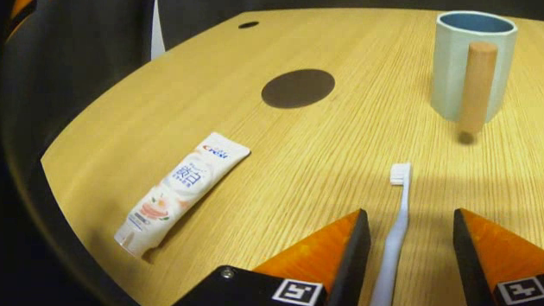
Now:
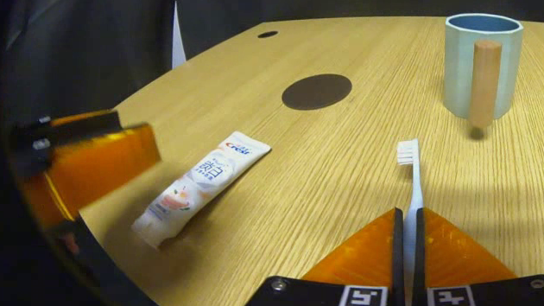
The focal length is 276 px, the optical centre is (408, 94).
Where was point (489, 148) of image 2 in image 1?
[478, 153]
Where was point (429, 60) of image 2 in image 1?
[416, 57]
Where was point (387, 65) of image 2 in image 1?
[371, 61]
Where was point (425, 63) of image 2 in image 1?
[411, 60]
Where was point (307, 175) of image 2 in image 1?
[290, 181]
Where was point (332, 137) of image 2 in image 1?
[314, 139]
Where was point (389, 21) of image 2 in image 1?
[373, 14]
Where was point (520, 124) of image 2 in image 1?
[509, 128]
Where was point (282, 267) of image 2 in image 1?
hidden
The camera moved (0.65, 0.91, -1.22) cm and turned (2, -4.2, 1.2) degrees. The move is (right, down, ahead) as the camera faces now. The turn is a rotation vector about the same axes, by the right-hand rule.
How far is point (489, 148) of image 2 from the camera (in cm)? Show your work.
Match in image 1: (478, 153)
Lens distortion: too large to triangulate
Estimated depth ≈ 22.5 cm
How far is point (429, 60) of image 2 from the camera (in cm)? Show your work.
Match in image 1: (416, 57)
Lens distortion: small
With the camera's turn undone = (416, 57) rotated by (-2, 4.2, -1.2) degrees = (436, 66)
Disparity in x = 436 - 429 = 7 px, too small to triangulate
Estimated depth ≈ 39.6 cm
